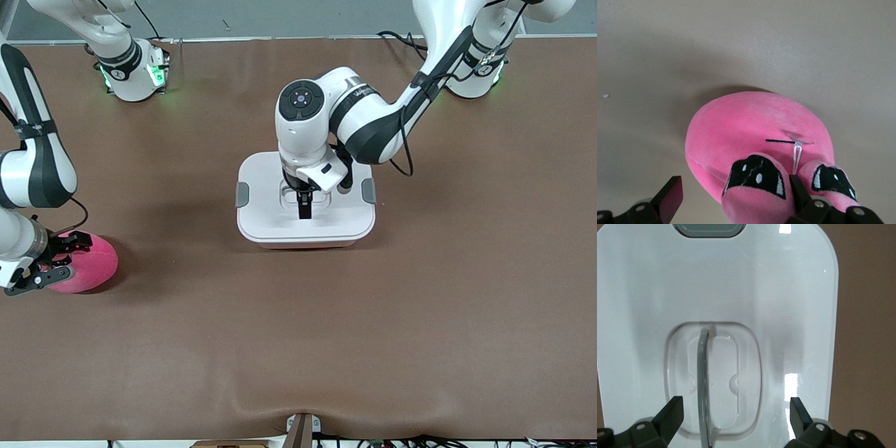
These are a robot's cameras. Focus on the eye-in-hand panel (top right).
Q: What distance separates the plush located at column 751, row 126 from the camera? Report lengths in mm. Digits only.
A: 173
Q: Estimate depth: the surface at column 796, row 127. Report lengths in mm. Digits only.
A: 174
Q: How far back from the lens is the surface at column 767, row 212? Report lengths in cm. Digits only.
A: 10.7
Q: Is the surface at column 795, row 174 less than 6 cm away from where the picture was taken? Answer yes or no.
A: no
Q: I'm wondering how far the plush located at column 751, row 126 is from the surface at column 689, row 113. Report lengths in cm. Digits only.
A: 14.4
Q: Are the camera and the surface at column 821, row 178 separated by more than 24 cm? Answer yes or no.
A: no
